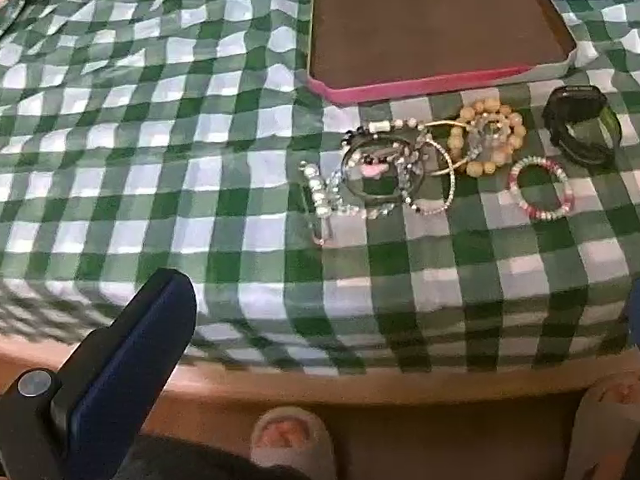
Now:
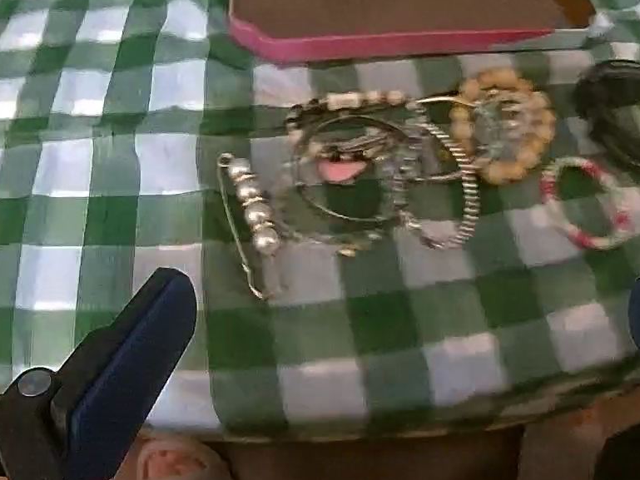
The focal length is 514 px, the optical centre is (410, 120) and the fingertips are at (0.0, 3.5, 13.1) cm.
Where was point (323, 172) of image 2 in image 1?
[361, 170]
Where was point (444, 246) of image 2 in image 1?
[430, 214]
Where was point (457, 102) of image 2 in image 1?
[454, 124]
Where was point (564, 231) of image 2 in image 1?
[520, 207]
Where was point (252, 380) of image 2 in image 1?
[308, 288]
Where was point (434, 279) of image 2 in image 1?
[424, 234]
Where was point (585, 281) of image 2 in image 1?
[529, 240]
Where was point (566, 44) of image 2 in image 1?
[546, 75]
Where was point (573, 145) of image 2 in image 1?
[540, 149]
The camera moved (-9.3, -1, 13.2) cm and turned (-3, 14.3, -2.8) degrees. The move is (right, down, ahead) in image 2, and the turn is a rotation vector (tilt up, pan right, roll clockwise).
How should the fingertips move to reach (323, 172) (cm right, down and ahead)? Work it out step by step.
Same point in image 1: (361, 170)
Lens distortion: small
Corrected for the turn = (361, 170) rotated by (3, -14.3, 2.8) degrees = (224, 139)
Parallax in x = 224 − 323 = -99 px
Pixels from centre = 224 − 410 = -186 px
Depth = (focal length × move right − pixels from centre × move ahead) / parallax = (514 × (-9.3) − (-186) × 13.2) / (-99) = (-4780.2 − (-2455.2)) / (-99) = -2325 / (-99) = 23.5 cm
Right of the camera = (x − centre x) × depth / focal length = (323 − 410) × 23.5 / 514 = -4.0 cm
Down from the camera = (y − centre y) × depth / focal length = (172 − 120) × 23.5 / 514 = 2.4 cm
Offset = (right, down, depth) − fingertips = (-4.0, 2.4, 23.5) − (0.0, 3.5, 13.1) = (-4.0, -1.1, 10.4) cm
Between the fingers? no
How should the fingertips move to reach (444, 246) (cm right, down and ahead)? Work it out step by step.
Same point in image 1: (430, 214)
Lens distortion: small
Corrected for the turn = (430, 214) rotated by (3, -14.3, 2.8) degrees = (296, 186)
Parallax in x = 296 − 444 = -148 px
Pixels from centre = 296 − 410 = -114 px
Depth = (focal length × move right − pixels from centre × move ahead) / parallax = (514 × (-9.3) − (-114) × 13.2) / (-148) = (-4780.2 − (-1504.8)) / (-148) = -3275.4 / (-148) = 22.1 cm
Right of the camera ≈ 1.5 cm
Down from the camera ≈ 5.6 cm
Offset = (right, down, depth) − fingertips = (1.5, 5.6, 22.1) − (0.0, 3.5, 13.1) = (1.5, 2.1, 9.0) cm
Between the fingers? no
